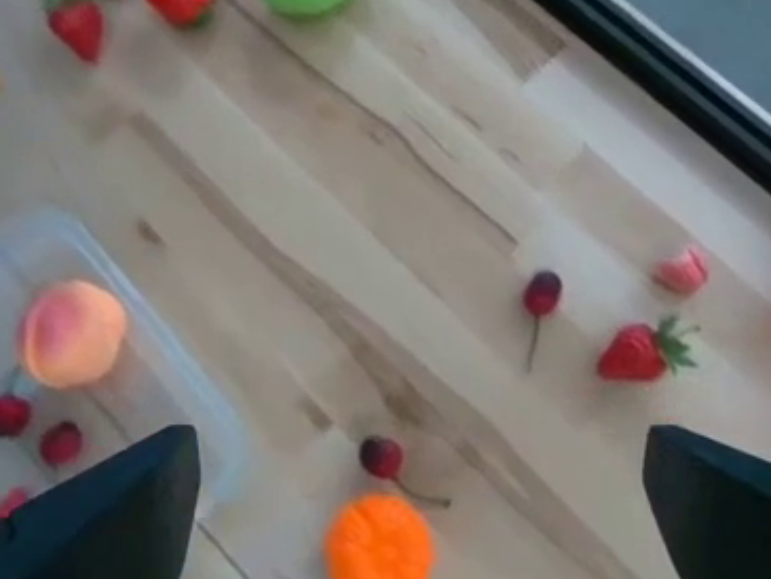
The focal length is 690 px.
Prompt: How much should the claw move across and up or down to aim at the cherry at (381, 461)?
Response: Left: 0.9 cm / down: 12.1 cm.

Prompt: How far must you still advance to be level with the cherry at (381, 461)?
Response: 20.3 cm.

